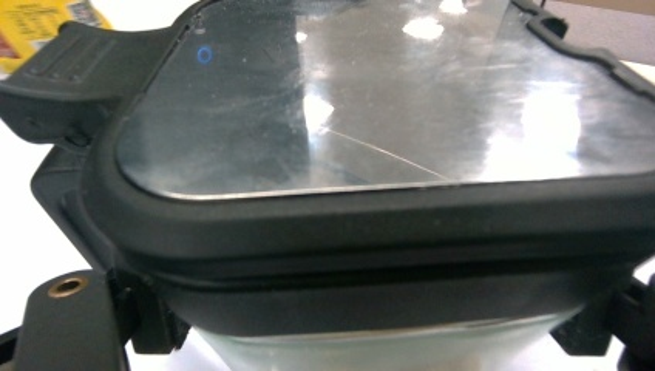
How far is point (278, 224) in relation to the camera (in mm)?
55

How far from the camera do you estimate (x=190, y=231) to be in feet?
0.179

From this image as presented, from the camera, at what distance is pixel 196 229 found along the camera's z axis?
54mm

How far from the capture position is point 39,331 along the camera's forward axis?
6.0 cm

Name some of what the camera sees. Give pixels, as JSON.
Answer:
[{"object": "lidded box", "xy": [371, 192]}]

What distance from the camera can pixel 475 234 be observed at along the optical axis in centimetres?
5.6

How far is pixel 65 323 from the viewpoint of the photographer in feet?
0.199

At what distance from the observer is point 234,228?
5.4 cm

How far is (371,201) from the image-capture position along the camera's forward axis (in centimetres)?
5.6
